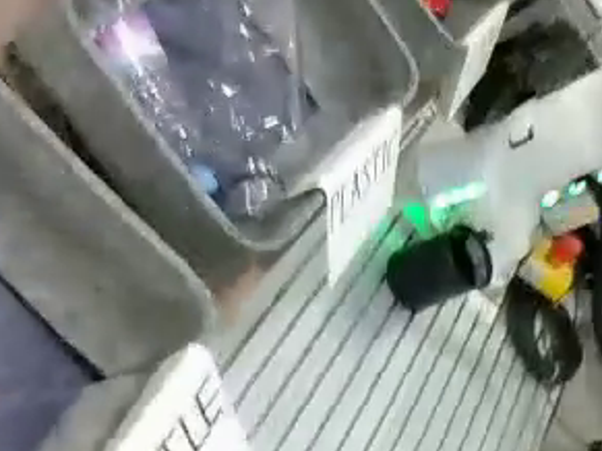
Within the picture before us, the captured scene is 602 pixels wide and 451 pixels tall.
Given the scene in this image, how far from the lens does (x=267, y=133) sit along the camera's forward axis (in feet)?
2.007

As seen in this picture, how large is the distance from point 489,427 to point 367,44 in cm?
52.6

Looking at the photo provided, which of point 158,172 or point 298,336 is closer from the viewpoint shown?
point 158,172

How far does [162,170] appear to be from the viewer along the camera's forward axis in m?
0.449

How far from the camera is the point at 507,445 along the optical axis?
36.45 inches

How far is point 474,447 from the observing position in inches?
34.59

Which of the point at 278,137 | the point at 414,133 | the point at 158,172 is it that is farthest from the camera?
the point at 414,133

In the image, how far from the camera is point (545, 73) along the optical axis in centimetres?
207.8

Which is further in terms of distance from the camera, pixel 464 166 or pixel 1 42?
pixel 464 166

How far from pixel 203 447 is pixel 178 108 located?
240 millimetres

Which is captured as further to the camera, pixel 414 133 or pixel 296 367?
pixel 414 133

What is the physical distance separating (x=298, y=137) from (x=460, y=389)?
432 millimetres

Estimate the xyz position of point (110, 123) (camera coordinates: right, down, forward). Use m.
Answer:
(-0.116, -0.063, 0.446)

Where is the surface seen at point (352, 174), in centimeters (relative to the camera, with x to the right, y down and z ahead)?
(3.7, -3.8, 55.2)

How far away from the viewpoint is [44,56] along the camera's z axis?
0.451 m

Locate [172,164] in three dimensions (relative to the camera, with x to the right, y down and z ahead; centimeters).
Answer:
(-7.7, -3.7, 44.4)

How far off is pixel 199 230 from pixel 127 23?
0.153m

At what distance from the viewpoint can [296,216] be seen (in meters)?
0.504

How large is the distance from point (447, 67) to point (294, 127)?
17.7 centimetres

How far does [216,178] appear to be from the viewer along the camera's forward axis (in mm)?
538

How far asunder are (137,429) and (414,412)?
547 mm

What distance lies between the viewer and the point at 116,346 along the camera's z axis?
44.3 cm

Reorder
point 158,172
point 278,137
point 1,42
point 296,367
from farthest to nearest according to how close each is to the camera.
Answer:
1. point 296,367
2. point 278,137
3. point 1,42
4. point 158,172
